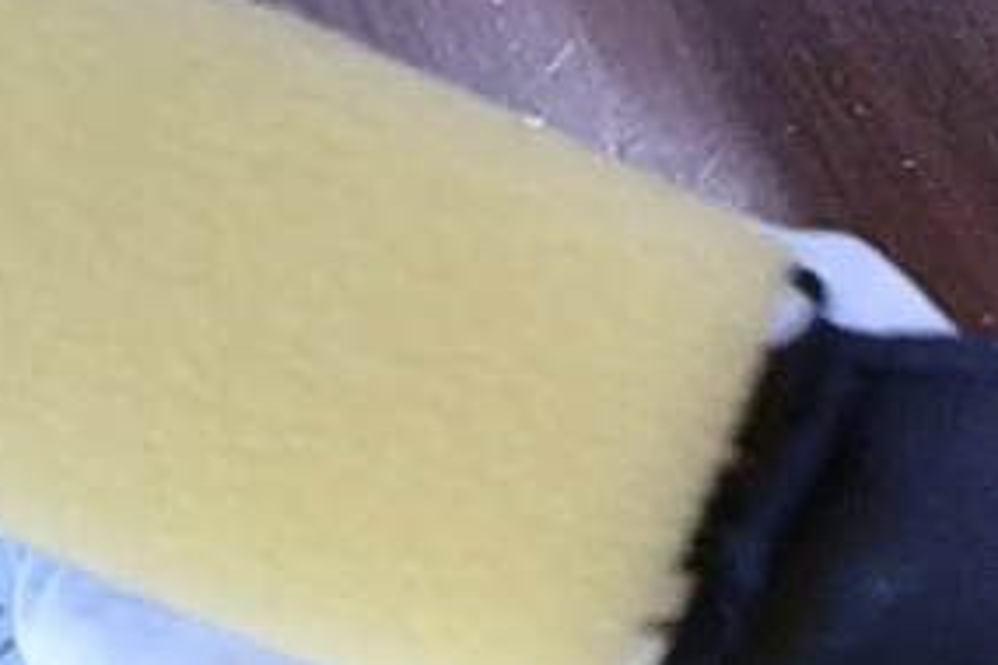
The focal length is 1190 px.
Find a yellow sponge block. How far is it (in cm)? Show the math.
Location: (82, 246)
Edge pixels: (30, 540), (251, 2)
Span in the image = sqrt((251 - 30)^2 + (540 - 2)^2) = 582 px
Physical span ≈ 3.0 cm
Depth = focal length * physical span / span in the image = 1190 * 3.0 / 582 = 6.1 cm
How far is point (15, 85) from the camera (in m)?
0.059
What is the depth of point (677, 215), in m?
0.060
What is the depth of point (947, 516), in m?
0.054
